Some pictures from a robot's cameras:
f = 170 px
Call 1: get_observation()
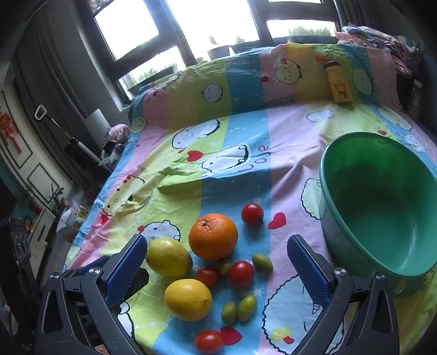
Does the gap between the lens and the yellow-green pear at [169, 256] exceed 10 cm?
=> Yes
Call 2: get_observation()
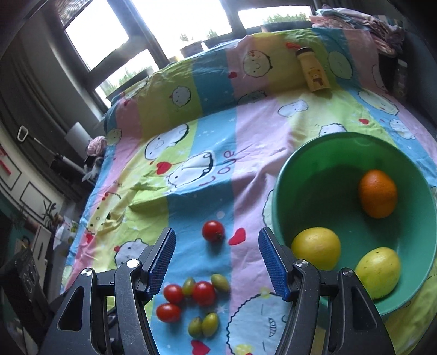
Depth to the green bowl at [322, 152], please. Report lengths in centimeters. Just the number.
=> 18.1
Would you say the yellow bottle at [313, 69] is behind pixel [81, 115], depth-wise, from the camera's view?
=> No
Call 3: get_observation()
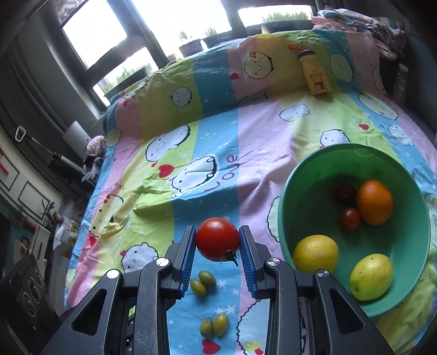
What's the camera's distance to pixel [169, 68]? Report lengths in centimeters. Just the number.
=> 48.3
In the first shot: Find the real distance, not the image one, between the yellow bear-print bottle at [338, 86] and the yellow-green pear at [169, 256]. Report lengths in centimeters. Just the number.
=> 58.8
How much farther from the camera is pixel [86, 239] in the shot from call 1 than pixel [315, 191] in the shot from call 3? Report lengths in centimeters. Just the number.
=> 12.2
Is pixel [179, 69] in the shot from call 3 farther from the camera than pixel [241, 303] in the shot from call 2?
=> Yes
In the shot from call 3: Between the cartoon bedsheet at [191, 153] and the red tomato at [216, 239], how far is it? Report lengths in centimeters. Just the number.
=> 33.2
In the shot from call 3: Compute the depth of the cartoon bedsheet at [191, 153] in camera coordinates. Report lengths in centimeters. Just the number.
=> 41.0
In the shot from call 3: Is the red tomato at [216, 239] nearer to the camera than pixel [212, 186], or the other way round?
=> red tomato at [216, 239]
